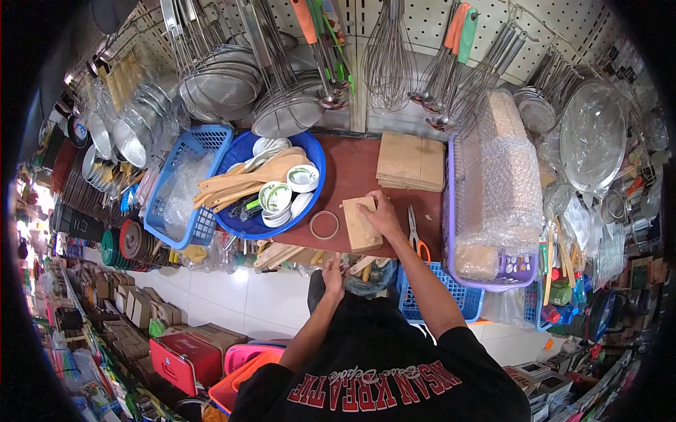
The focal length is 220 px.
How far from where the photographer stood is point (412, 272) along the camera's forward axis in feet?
1.470

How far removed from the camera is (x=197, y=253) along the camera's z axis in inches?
35.97

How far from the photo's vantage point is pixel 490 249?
496 mm

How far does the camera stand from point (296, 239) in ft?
2.094

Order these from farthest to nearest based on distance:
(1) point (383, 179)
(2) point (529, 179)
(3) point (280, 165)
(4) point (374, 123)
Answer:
1. (4) point (374, 123)
2. (1) point (383, 179)
3. (3) point (280, 165)
4. (2) point (529, 179)

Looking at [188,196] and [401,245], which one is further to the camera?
[188,196]

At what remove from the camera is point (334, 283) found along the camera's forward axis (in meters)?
0.549

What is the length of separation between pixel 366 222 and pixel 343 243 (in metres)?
0.120

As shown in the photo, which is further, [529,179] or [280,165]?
[280,165]

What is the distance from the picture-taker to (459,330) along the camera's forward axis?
1.291 m

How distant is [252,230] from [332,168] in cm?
31.7

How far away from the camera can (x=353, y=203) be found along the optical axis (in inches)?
22.30

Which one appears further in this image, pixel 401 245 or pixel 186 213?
pixel 186 213

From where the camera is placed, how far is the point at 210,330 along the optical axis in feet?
3.875

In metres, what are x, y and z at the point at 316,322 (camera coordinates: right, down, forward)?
(-0.073, 0.266, 0.472)

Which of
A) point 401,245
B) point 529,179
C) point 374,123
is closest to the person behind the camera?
point 529,179

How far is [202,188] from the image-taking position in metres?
0.460

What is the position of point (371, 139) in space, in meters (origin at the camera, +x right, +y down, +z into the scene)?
(0.085, -0.253, 0.716)

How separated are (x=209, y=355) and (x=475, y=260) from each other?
55.08 inches

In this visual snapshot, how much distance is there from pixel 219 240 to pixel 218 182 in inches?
24.86

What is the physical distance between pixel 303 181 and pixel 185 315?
1.743 metres

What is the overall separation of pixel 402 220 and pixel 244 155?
53.3 cm

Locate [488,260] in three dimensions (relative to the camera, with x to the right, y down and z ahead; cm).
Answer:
(38.2, 12.9, 48.3)
